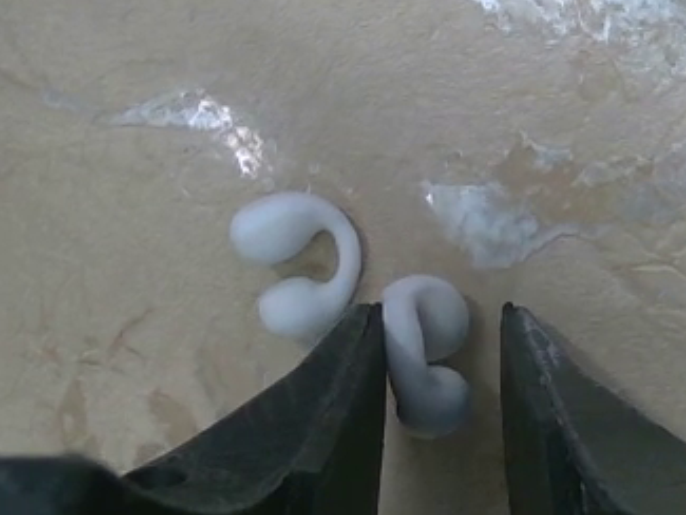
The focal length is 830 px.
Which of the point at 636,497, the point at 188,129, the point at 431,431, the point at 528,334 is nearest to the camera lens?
the point at 636,497

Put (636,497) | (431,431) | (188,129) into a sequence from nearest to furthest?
(636,497) → (431,431) → (188,129)

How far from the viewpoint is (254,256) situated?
15.7cm

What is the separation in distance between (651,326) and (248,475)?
0.297 ft

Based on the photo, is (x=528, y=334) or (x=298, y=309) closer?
(x=528, y=334)

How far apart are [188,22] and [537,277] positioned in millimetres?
88

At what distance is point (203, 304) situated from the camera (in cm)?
17.6

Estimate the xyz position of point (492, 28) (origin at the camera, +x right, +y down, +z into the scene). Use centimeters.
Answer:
(2.8, -4.2, 14.9)

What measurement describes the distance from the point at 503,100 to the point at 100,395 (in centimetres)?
10.6

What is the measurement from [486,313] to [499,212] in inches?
0.75

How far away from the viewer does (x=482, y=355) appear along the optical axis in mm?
154

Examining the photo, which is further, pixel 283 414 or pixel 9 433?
pixel 9 433

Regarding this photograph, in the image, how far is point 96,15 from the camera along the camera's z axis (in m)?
0.181

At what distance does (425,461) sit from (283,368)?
34mm

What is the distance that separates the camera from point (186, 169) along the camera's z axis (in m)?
0.175

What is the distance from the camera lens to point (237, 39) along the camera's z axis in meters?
0.169

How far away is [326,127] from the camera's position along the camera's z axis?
163 mm

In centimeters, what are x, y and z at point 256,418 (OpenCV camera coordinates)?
(-0.9, 1.8, 9.5)

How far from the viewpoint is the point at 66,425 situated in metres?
0.190

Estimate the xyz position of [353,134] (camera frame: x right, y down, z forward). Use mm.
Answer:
(2, -24, 161)

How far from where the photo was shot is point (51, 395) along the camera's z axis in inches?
7.52

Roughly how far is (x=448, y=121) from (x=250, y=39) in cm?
4.5

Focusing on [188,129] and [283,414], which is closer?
[283,414]
